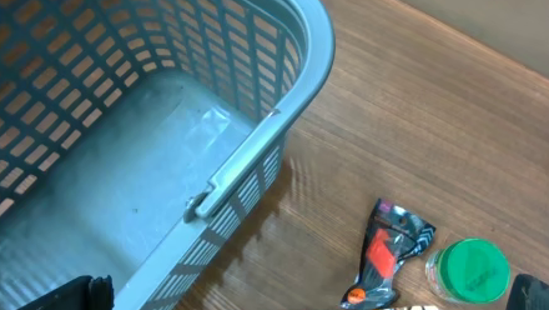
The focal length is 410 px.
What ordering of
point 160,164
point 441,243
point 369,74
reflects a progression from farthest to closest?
point 369,74 > point 160,164 > point 441,243

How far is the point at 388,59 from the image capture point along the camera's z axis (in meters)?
0.593

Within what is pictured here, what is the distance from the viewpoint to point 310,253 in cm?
50.7

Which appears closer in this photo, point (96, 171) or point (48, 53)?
point (48, 53)

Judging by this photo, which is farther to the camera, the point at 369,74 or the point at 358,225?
the point at 369,74

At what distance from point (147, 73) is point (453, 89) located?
0.434 meters

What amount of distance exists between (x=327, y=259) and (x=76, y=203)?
32.3 cm

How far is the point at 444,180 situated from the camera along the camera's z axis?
1.722 ft

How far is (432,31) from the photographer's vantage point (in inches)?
23.79

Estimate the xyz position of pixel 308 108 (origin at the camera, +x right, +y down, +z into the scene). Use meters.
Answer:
(0.050, -0.066, 0.575)

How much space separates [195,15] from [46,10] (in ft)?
0.474

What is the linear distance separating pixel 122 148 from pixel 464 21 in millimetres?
531

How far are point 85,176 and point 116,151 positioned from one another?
0.161 feet

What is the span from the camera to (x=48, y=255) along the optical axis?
0.509 metres

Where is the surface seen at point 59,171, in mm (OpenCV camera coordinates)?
(-277, 22, 545)

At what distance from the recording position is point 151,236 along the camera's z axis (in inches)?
20.01

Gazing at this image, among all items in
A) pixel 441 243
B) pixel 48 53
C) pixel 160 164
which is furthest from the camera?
pixel 160 164

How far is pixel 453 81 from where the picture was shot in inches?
22.58

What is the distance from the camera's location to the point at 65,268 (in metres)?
0.503

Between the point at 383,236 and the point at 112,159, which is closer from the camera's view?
the point at 383,236

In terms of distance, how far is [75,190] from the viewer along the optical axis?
53.5 centimetres

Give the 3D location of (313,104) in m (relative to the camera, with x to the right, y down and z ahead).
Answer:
(0.057, -0.072, 0.577)

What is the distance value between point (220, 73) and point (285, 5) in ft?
0.699
